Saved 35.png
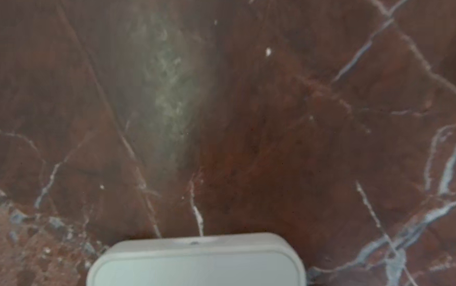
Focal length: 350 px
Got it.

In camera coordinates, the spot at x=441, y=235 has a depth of 10.1cm.
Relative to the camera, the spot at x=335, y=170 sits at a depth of 10.0cm.
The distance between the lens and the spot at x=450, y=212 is 10.1cm.
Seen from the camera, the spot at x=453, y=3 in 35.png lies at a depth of 10.0cm.
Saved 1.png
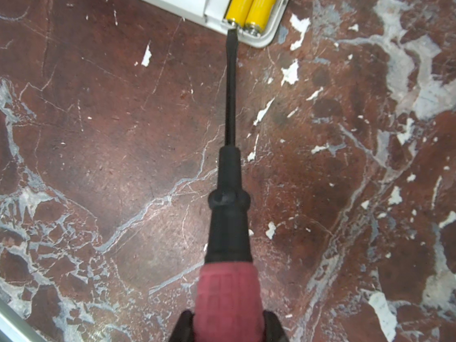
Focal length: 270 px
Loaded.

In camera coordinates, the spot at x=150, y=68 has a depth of 16.0cm.
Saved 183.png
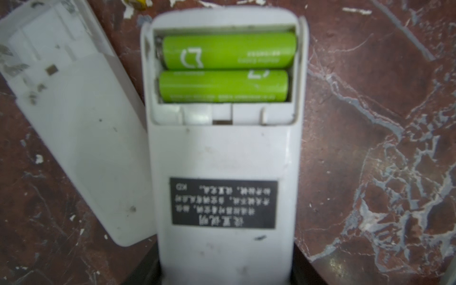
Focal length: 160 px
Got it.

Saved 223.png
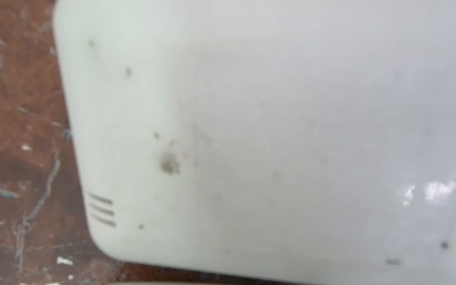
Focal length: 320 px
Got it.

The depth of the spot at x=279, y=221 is 5.8cm.
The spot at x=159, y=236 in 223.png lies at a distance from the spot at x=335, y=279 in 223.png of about 3.5cm.
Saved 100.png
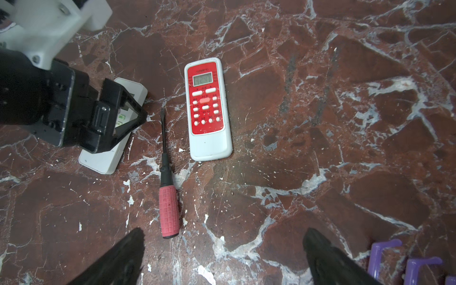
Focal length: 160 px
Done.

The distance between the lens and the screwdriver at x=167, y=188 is 19.9cm.
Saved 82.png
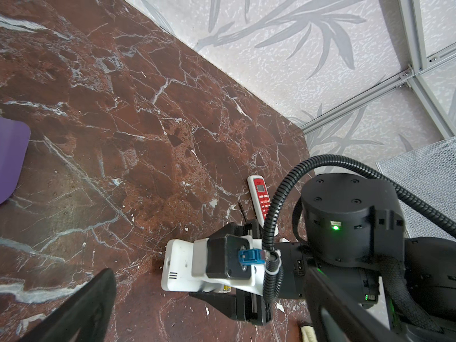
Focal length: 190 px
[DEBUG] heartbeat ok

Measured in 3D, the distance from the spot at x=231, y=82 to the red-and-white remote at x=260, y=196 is 32.6cm.
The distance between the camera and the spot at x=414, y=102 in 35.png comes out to 10.0cm.
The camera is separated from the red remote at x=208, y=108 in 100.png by 21.0cm.
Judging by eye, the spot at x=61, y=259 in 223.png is 8.9cm from the camera.
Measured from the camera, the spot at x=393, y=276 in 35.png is 10.1cm away.
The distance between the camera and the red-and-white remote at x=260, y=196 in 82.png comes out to 44.9cm.
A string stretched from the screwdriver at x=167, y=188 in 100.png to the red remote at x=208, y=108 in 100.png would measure 10.6cm.
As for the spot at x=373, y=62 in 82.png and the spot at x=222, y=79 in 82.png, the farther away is the spot at x=373, y=62 in 82.png.
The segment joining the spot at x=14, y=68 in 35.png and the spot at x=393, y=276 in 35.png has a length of 12.0cm.
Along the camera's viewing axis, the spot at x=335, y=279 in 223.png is 6.1cm out.
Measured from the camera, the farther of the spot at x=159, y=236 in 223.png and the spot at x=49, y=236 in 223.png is the spot at x=49, y=236 in 223.png.
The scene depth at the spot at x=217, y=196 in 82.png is 37.5cm.
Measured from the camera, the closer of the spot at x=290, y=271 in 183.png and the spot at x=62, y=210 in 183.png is the spot at x=290, y=271 in 183.png.
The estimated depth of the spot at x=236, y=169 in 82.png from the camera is 44.8cm.
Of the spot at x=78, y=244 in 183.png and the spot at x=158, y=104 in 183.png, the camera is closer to the spot at x=158, y=104 in 183.png.
